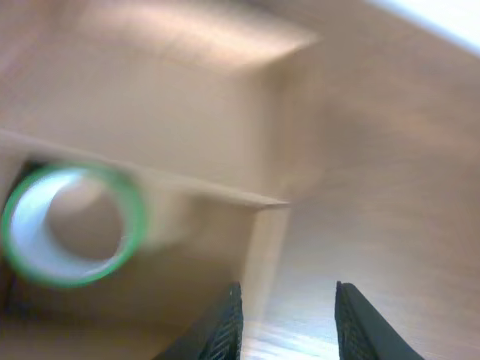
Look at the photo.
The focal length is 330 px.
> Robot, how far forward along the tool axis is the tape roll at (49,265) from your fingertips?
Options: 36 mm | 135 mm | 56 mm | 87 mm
135 mm
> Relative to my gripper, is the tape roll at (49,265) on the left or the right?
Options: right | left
left
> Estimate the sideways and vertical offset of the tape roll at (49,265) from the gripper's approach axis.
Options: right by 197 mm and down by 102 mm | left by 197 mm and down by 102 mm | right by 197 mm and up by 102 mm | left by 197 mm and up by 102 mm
left by 197 mm and down by 102 mm
